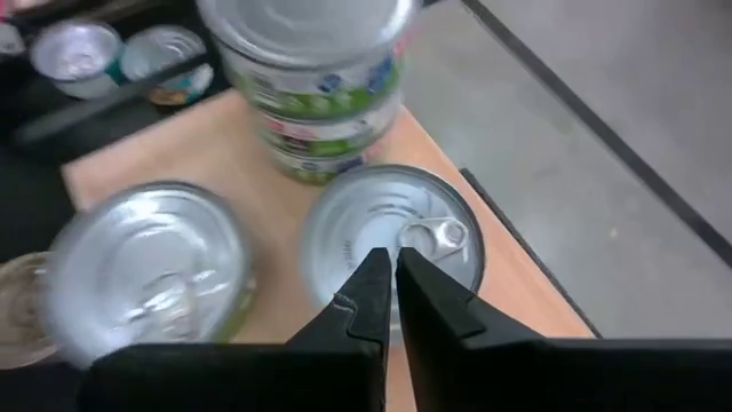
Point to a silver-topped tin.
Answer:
(394, 247)

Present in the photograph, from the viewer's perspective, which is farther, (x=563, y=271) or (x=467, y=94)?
(x=467, y=94)

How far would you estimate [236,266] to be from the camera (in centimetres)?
16.6

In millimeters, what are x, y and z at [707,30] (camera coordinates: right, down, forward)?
(1468, -734, 1573)

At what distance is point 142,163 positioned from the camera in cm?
22.1

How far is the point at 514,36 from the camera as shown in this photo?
4.940ft

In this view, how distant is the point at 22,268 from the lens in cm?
29.4

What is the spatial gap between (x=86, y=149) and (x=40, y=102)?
0.091 meters

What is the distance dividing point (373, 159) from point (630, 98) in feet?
5.305

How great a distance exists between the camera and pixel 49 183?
0.372 metres

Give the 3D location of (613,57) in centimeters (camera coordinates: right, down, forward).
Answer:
(101.3, -58.6, 148.9)

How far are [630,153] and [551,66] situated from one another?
44.4 cm

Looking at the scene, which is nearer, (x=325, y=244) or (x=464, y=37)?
(x=325, y=244)

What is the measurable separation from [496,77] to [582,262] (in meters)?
0.735

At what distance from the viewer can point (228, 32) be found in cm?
13.6

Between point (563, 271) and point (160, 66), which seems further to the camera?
point (563, 271)

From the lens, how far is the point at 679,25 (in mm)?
1579

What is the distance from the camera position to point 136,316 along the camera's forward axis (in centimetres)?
15.5
